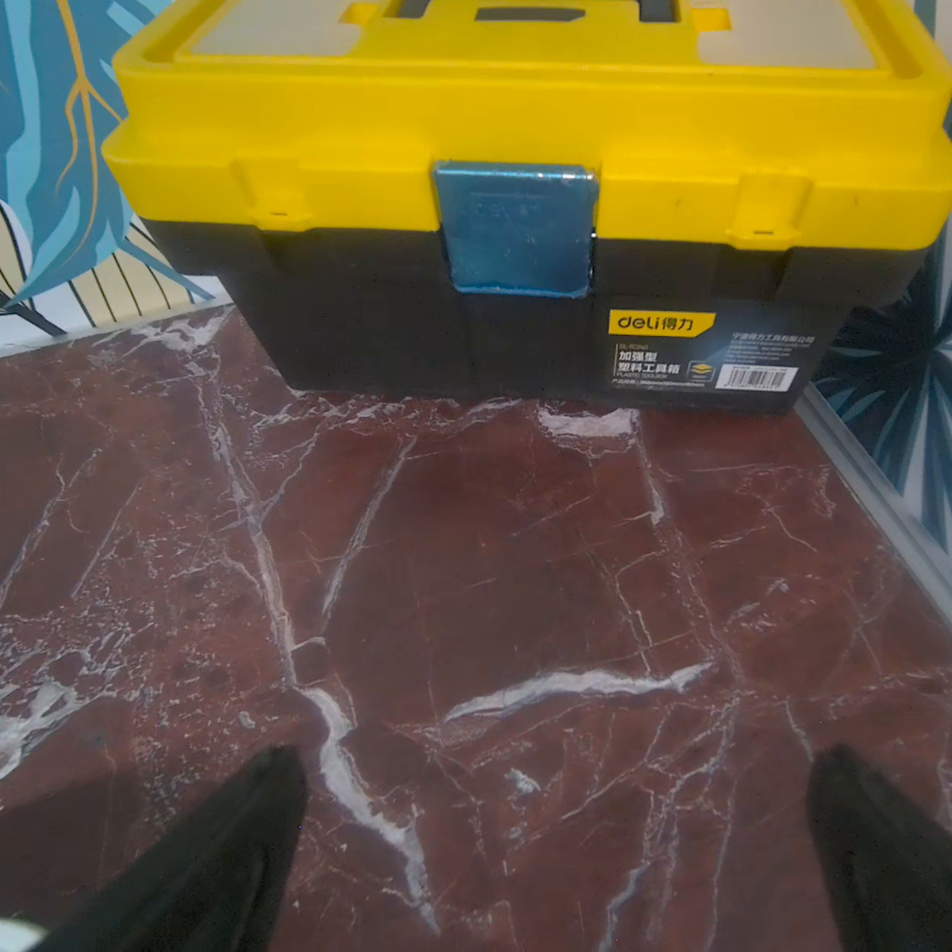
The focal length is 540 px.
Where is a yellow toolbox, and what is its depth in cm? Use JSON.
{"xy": [599, 200], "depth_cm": 21.8}
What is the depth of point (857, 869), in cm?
8.3
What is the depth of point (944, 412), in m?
0.32
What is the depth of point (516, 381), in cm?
33.1
